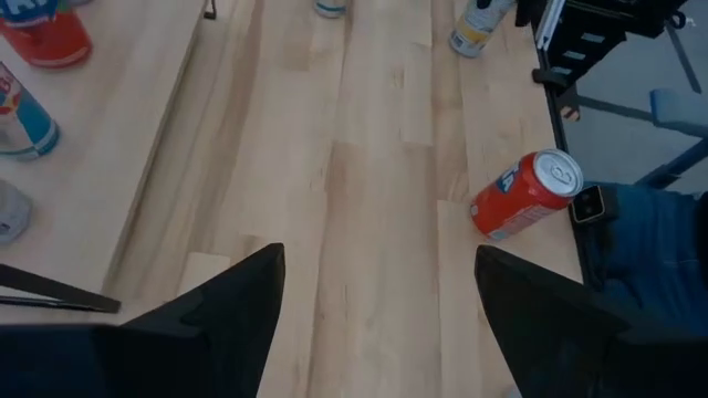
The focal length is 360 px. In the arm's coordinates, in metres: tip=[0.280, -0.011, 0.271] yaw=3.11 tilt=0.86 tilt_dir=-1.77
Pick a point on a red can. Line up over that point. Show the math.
Red can: at (50, 40)
Spot straight below the gripper: (313, 356)
Error right in the image ≈ -0.271 m
Error up in the image ≈ 0.260 m
Image right, in the arm's axes = (cos(yaw), sin(yaw)) = (cos(3.11), sin(3.11)) = (-1.000, 0.032)
Image up, in the arm's axes = (-sin(yaw), cos(yaw)) = (-0.032, -1.000)
Move = error right * image right + error up * image up = -0.271 * (-1.000, 0.032) + 0.260 * (-0.032, -1.000) = (0.263, -0.269) m
Target = tip + move = (0.280, -0.011) + (0.263, -0.269) = (0.543, -0.280) m
Length of the move = sqrt(0.263^2 + (-0.269)^2) = 0.376 m
Lined up to begin with (within 0.02 m)? 0.376 >= 0.02, so no
